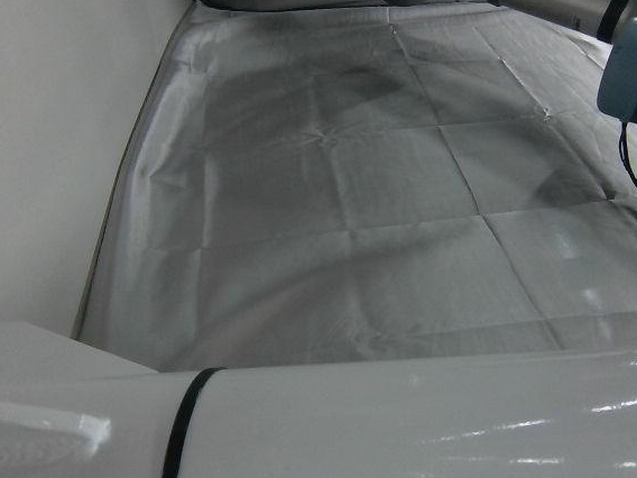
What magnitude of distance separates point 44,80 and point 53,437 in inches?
15.75

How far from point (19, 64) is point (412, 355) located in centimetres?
46.1

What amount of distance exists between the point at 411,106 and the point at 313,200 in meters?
0.280

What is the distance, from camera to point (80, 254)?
567 millimetres

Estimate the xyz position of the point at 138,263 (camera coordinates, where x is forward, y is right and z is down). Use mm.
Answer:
(602, -207, 28)

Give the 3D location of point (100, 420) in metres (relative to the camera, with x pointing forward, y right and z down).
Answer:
(0.242, -0.101, 0.084)

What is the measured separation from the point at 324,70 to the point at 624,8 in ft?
1.572

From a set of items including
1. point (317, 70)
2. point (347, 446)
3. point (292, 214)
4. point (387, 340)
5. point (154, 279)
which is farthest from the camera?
point (317, 70)

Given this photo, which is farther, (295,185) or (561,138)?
(561,138)

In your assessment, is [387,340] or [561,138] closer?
[387,340]

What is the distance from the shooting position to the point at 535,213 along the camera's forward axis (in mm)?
665

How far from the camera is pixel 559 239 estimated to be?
0.633m

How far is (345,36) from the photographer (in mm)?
1065

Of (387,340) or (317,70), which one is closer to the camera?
(387,340)

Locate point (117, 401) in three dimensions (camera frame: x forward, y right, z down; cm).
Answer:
(25.8, -9.9, 8.0)

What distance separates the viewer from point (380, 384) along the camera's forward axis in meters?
0.256

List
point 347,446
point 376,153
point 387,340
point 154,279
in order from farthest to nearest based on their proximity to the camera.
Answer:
point 376,153
point 154,279
point 387,340
point 347,446

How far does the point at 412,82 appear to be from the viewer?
2.958 feet

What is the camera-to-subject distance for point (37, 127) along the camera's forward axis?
0.495 m

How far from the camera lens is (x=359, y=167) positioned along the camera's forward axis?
73.2 centimetres

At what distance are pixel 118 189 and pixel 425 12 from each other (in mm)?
813

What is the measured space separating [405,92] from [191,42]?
1.333 feet

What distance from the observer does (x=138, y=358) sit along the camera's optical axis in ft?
1.722
